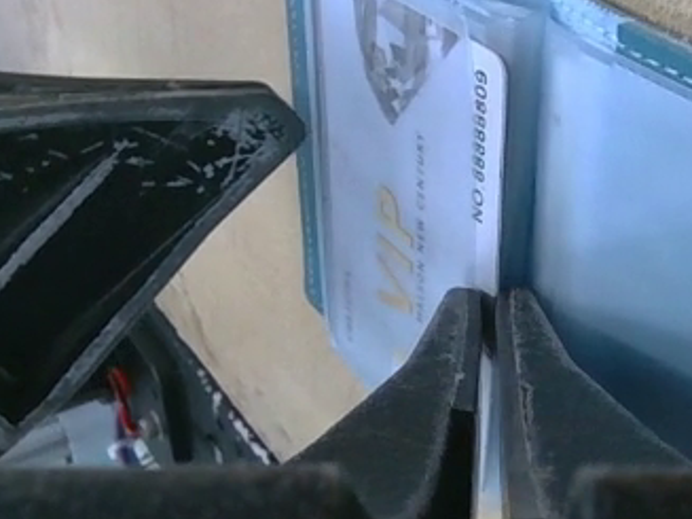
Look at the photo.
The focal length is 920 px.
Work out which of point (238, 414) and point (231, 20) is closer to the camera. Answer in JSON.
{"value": "point (231, 20)"}
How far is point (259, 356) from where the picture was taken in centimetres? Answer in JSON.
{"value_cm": 30.8}
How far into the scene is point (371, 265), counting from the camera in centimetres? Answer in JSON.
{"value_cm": 18.3}
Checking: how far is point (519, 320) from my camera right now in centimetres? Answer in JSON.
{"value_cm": 12.1}
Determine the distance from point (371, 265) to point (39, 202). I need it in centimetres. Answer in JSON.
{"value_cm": 6.1}
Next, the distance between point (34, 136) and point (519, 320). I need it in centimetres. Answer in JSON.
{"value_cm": 9.5}
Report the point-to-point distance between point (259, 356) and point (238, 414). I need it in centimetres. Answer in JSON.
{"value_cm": 5.1}
